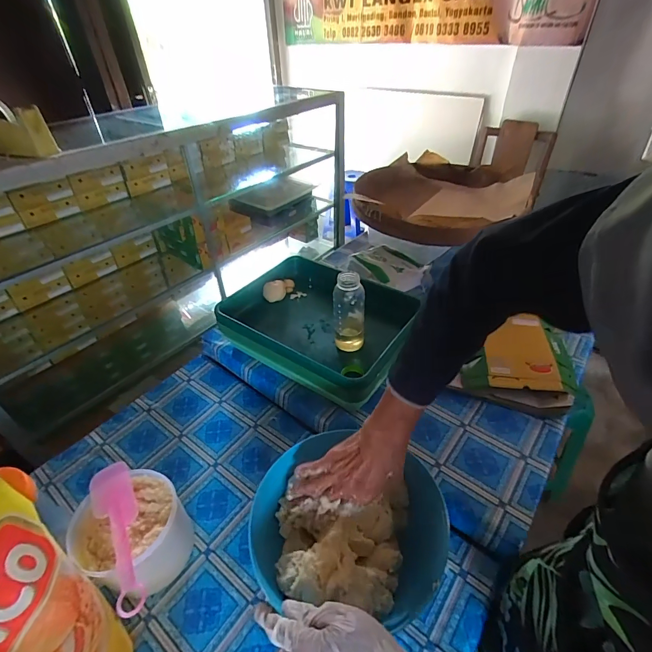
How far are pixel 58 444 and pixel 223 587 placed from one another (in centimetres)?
105.0

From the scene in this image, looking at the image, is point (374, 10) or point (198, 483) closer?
point (198, 483)

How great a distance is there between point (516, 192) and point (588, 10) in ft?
3.219

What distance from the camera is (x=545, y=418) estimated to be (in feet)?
2.051

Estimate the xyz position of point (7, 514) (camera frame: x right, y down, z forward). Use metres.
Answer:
(-0.290, 0.171, 0.333)

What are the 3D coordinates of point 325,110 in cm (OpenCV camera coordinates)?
(-0.3, -87.8, 149.1)

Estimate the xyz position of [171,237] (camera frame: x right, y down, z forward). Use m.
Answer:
(-0.538, -0.308, 1.275)

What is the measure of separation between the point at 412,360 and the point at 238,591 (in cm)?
38.5

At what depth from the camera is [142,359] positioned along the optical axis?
4.679 ft

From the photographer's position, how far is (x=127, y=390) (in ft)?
4.536

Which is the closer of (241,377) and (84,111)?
(241,377)

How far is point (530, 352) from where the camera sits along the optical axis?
0.677 meters

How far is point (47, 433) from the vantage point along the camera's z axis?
3.940 ft

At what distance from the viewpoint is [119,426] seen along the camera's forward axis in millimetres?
692

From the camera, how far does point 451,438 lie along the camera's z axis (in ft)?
2.006

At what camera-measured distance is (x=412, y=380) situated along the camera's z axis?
1.435ft

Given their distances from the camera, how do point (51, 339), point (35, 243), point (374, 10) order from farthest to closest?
point (374, 10) > point (51, 339) > point (35, 243)

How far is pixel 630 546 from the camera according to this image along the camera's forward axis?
0.206 metres

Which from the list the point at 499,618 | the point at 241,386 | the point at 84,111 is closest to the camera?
the point at 499,618

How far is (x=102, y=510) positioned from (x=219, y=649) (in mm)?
222

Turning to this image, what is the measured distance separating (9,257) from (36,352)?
31.4 cm

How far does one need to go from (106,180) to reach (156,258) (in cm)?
32.1

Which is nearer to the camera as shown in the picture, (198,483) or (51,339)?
(198,483)
